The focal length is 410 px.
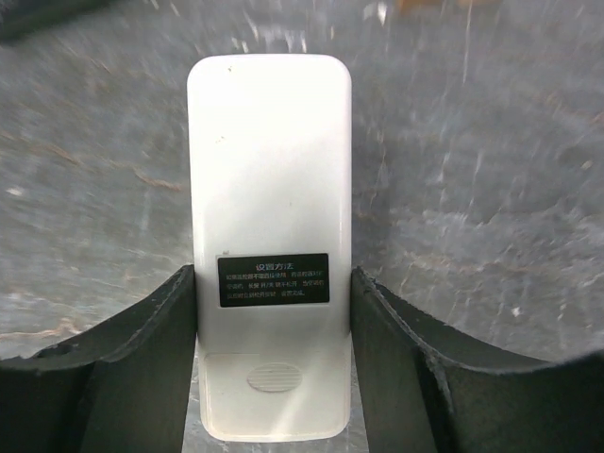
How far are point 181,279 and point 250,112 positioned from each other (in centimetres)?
5.7

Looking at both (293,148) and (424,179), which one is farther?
(424,179)

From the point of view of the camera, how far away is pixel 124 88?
22.0 cm

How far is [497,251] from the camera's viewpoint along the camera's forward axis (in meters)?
0.196

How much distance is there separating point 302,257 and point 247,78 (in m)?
0.060

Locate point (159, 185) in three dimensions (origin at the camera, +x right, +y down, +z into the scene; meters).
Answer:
(-0.076, -0.022, 0.213)

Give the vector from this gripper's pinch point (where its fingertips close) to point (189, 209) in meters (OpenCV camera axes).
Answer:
(-0.049, -0.026, 0.062)

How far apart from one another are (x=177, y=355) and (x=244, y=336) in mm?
33

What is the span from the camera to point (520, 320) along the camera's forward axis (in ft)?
0.631

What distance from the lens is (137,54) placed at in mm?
220

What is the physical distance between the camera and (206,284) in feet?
0.438

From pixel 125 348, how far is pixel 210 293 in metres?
0.059

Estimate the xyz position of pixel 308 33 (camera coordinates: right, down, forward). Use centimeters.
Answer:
(0.3, -10.1, 21.3)

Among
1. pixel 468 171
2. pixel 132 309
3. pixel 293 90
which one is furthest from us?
pixel 468 171

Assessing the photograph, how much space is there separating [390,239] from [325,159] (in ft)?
0.266

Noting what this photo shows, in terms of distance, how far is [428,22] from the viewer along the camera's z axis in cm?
20.7

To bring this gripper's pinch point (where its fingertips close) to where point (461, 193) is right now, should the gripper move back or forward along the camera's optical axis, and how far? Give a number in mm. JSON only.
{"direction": "forward", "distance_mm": 50}

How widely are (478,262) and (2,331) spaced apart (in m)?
0.252

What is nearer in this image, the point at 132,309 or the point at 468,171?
the point at 132,309

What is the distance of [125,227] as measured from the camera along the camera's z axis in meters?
0.213

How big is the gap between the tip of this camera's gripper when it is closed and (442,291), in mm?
90

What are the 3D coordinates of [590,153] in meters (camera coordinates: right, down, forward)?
(0.134, -0.034, 0.196)

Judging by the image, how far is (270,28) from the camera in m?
0.215

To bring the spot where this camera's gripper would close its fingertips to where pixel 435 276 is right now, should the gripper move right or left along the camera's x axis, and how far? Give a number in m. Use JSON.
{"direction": "right", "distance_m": 0.073}

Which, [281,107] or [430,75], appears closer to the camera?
[281,107]

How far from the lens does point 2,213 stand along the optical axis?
220 mm

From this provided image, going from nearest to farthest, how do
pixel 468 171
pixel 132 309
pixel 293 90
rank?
pixel 132 309, pixel 293 90, pixel 468 171
